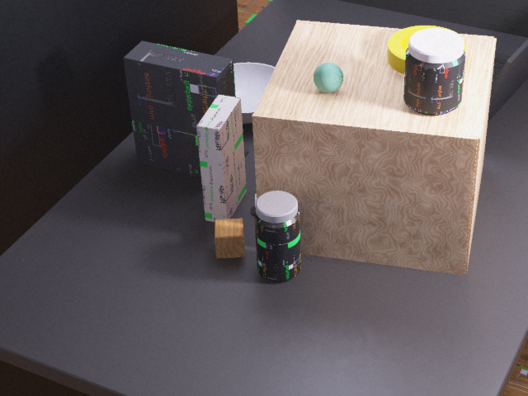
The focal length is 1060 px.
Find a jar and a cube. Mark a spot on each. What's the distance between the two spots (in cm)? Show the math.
Jar: at (434, 71), depth ≈ 140.7 cm
Cube: at (229, 238), depth ≈ 158.0 cm
Gap in the image plane ≈ 36.0 cm
Depth gap = 158.0 - 140.7 = 17.3 cm
Distance = sqrt(gap in the image plane^2 + depth gap^2) = sqrt(36.0^2 + 17.3^2) = 39.9 cm
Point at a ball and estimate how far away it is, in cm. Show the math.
Position in the image: (328, 77)
Opposite edges: (313, 77), (342, 77)
Size in the image = 342 - 313 = 29 px
Actual size ≈ 4.1 cm
Depth = focal length * actual size / size in the image = 1060 * 4.1 / 29 = 149.9 cm
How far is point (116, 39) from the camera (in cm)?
200.6
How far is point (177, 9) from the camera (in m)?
2.18
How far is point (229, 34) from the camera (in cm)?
241.8
